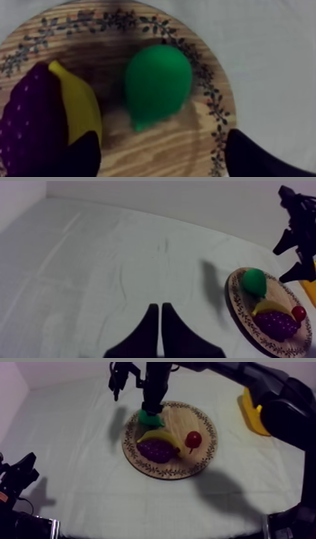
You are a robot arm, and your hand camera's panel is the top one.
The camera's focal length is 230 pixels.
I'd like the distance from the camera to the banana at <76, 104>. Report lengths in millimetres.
about 195 millimetres
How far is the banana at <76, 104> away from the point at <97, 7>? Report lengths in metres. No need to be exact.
about 0.09 metres
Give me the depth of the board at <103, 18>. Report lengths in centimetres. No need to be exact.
about 20 centimetres
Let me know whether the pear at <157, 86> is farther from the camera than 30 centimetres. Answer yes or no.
no
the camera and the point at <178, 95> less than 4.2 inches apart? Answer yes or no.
no
